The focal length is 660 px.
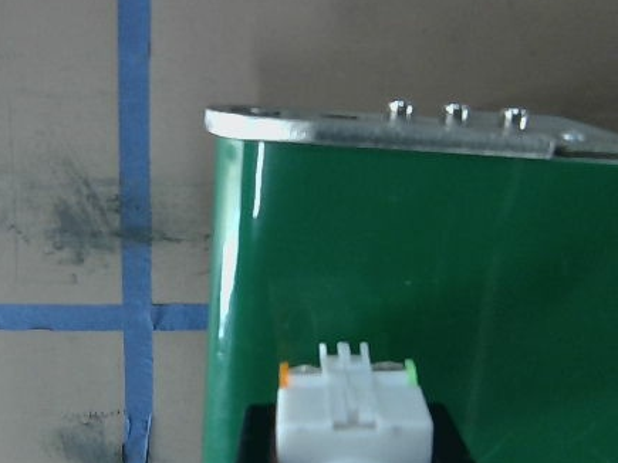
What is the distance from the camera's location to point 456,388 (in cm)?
17.1

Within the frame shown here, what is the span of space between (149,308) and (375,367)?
0.110 meters

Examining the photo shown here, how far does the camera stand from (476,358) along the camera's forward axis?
170 mm

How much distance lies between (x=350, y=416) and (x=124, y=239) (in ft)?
0.409

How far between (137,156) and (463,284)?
0.386ft

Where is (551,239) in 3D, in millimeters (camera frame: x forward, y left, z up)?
(163, -60, -2)

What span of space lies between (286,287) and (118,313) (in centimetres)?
9.8

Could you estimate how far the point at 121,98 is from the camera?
21.4 cm

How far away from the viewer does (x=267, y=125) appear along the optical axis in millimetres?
150

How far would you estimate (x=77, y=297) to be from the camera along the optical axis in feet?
0.761

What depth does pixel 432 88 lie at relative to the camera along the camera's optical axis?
0.221 m

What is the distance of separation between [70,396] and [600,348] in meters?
0.180

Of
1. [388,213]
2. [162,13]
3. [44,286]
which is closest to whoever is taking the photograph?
[388,213]

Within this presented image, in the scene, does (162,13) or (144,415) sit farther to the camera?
(144,415)

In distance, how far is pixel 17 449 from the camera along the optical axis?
0.247 meters

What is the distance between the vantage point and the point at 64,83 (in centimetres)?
21.1

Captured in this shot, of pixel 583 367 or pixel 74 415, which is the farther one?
pixel 74 415

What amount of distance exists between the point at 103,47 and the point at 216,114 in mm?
79

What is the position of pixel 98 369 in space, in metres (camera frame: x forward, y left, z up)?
(0.240, 0.077, -0.050)

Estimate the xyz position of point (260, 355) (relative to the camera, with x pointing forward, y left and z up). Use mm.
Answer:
(166, 12, -31)

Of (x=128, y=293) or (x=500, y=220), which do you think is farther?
(x=128, y=293)

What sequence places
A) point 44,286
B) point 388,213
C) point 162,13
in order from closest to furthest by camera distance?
point 388,213 → point 162,13 → point 44,286

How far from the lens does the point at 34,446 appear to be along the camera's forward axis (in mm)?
247
